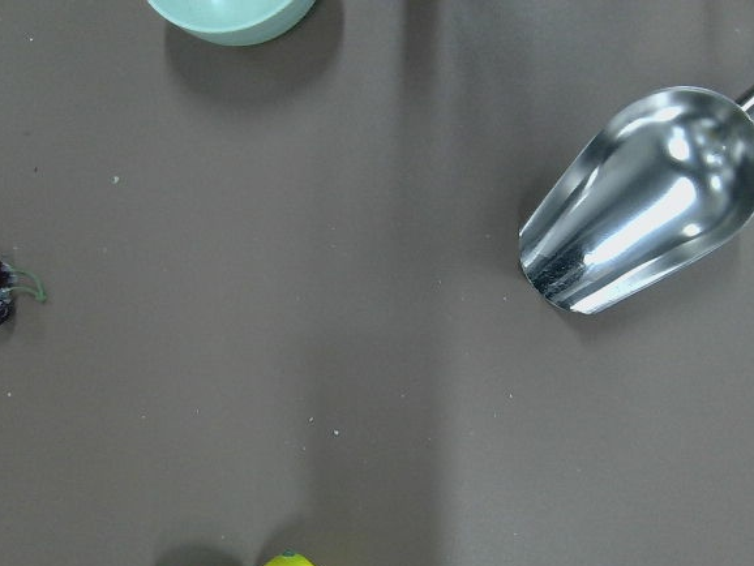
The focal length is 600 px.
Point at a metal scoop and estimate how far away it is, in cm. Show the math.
Position in the image: (665, 185)
Endpoints: (633, 103), (715, 246)
Size in the image = sqrt((715 - 633)**2 + (246 - 103)**2) = 165 px
True size ~ 9.7 cm
Depth = focal length * true size / size in the image = 600 * 9.7 / 165 = 35.3 cm
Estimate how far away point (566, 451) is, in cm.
38.0
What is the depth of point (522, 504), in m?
0.382
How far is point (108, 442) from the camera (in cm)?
43.0
